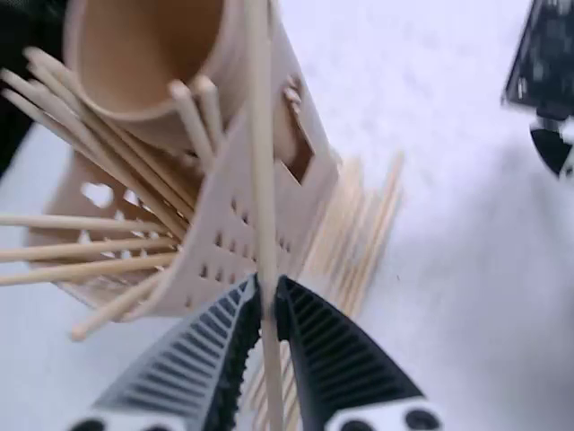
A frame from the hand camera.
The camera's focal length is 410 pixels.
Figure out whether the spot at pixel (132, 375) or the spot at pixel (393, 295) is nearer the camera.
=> The spot at pixel (132, 375)
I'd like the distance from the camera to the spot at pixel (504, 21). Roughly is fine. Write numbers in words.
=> Two hundred ninety-one millimetres
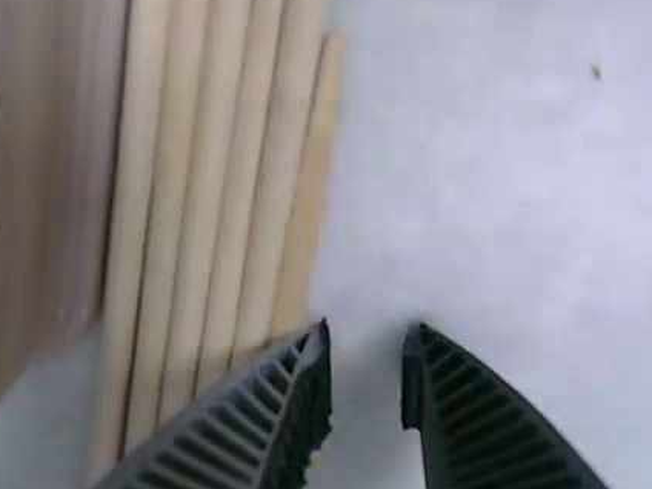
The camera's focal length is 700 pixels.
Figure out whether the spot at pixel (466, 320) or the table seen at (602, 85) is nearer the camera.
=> The table seen at (602, 85)
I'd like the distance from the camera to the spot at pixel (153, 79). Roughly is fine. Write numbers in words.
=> One hundred three millimetres
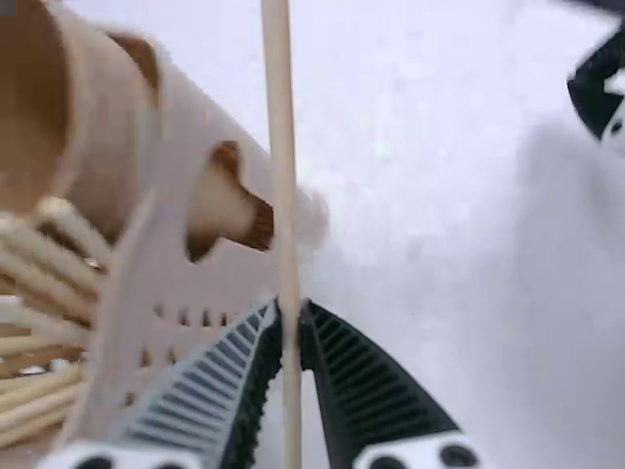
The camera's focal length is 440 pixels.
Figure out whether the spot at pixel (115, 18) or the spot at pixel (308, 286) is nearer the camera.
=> The spot at pixel (308, 286)
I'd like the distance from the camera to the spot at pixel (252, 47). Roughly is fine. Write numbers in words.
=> Two hundred ninety-three millimetres
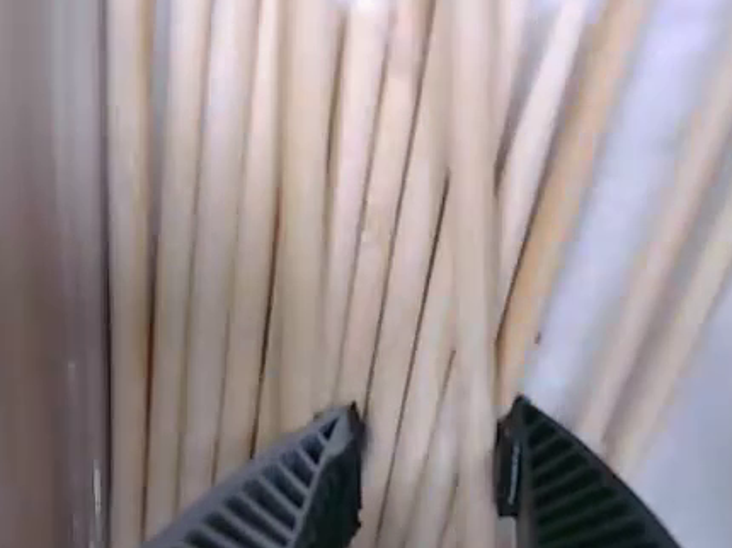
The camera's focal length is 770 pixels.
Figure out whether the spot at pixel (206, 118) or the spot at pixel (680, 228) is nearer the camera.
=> The spot at pixel (680, 228)
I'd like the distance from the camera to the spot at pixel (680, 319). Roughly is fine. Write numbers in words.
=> One hundred sixteen millimetres
